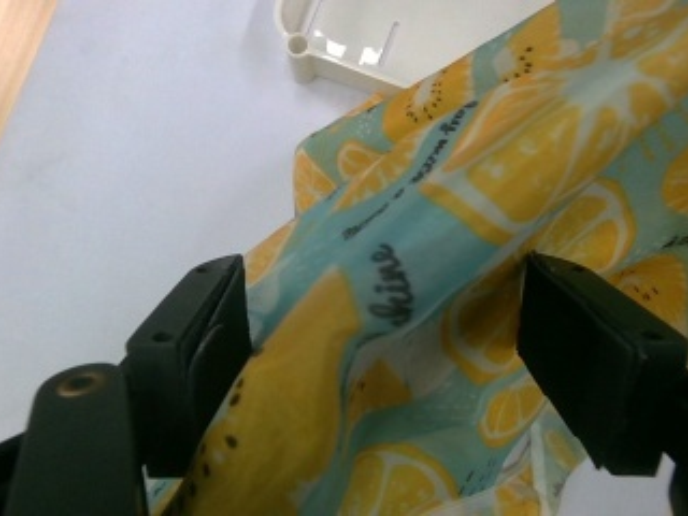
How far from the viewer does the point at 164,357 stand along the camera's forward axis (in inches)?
2.69

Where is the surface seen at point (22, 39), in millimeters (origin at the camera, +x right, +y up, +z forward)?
(-232, 158, 332)

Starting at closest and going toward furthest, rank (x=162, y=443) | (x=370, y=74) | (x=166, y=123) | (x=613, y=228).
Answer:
(x=162, y=443) < (x=613, y=228) < (x=370, y=74) < (x=166, y=123)

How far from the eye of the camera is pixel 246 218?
1.038 feet

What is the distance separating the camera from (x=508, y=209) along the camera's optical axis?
0.077 m

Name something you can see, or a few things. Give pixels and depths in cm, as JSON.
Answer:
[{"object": "bag", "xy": [486, 216], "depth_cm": 7.7}]

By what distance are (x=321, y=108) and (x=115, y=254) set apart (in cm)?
17.3

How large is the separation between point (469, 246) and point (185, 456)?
5.7 cm

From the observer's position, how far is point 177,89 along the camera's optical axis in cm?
32.6

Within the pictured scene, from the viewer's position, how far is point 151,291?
1.018ft

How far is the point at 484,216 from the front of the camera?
0.254 feet

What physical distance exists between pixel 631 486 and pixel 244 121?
351 millimetres

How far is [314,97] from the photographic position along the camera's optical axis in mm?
326

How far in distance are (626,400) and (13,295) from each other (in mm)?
357

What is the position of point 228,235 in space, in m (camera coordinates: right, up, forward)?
(-0.078, 0.015, 0.315)

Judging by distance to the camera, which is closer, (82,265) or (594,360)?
(594,360)

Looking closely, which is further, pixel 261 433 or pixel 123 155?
pixel 123 155

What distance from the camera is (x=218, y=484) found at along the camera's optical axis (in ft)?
0.234
